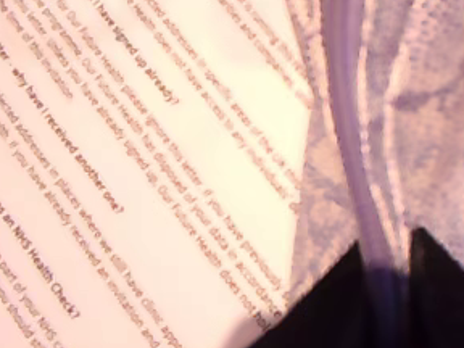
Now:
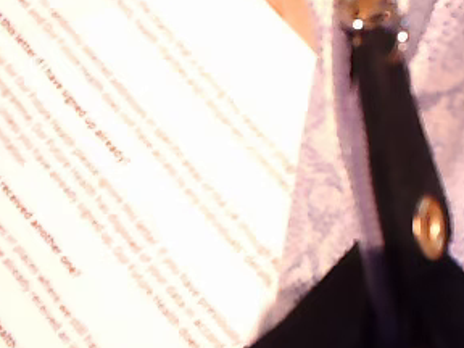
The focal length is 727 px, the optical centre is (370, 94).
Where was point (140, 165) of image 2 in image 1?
[189, 105]
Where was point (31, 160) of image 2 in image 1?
[78, 94]
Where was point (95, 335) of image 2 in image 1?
[135, 272]
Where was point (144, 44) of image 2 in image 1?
out of view
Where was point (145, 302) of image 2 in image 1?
[188, 241]
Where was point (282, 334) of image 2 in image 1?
on the gripper
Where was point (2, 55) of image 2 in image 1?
out of view
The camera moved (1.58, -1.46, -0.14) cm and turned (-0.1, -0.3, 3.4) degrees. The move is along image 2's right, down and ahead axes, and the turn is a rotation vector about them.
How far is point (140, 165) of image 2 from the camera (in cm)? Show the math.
In image 1: (189, 105)
Lens distortion: small
Corrected for the turn = (189, 105) rotated by (0.1, 0.3, -3.4) degrees = (194, 114)
Parallax in x = 194 - 140 = 54 px
Pixels from centre = 194 - 370 = -176 px
Depth = (focal length * move right - pixels from centre * move ahead) / parallax = (727 * 1.58 - (-176) * (-0.14)) / 54 = (1148.66 - 24.64) / 54 = 1124.02 / 54 = 20.8 cm
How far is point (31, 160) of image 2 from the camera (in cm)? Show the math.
In image 1: (78, 94)
Lens distortion: small
Corrected for the turn = (78, 94) rotated by (0.1, 0.3, -3.4) degrees = (83, 110)
Parallax in x = 83 - 31 = 52 px
Pixels from centre = 83 - 370 = -287 px
Depth = (focal length * move right - pixels from centre * move ahead) / parallax = (727 * 1.58 - (-287) * (-0.14)) / 52 = (1148.66 - 40.18) / 52 = 1108.48 / 52 = 21.3 cm
